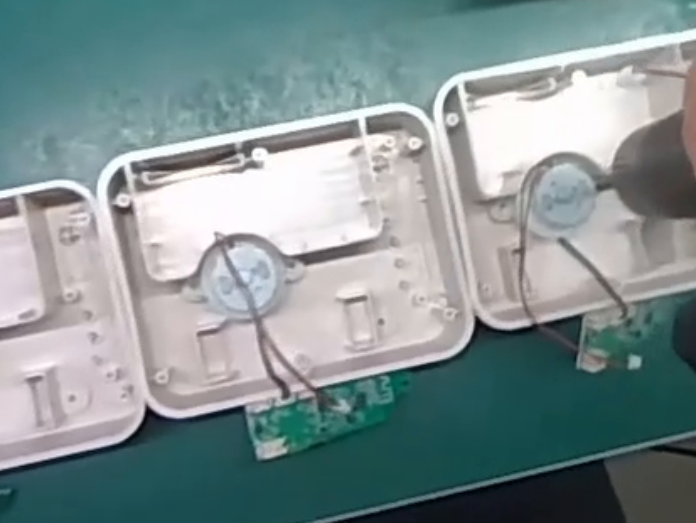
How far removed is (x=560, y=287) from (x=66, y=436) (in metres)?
0.21

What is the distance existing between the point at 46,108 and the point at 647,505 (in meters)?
0.98

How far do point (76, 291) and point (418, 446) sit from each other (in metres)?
0.19

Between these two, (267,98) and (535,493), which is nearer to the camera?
(267,98)

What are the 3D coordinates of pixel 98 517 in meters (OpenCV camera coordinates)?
(-0.108, 0.111, 0.455)

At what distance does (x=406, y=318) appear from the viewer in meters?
0.43

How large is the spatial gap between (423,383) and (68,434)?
0.18 m

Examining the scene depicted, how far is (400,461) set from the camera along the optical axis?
0.51 metres

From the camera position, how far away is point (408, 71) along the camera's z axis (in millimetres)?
434

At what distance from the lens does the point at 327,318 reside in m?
0.43

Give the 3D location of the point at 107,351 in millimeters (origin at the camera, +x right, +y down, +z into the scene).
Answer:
(-96, 36, 417)

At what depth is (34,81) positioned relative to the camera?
42.8cm

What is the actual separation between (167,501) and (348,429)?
0.374ft

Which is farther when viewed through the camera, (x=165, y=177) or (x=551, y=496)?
(x=551, y=496)

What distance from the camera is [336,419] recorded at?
40.3 centimetres

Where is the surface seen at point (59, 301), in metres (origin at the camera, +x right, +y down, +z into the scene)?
(-0.113, 0.016, 0.411)

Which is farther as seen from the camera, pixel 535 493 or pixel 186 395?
pixel 535 493

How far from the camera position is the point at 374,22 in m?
0.44

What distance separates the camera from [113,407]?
420 mm

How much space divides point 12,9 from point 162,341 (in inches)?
5.75

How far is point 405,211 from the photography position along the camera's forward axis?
42.8 centimetres
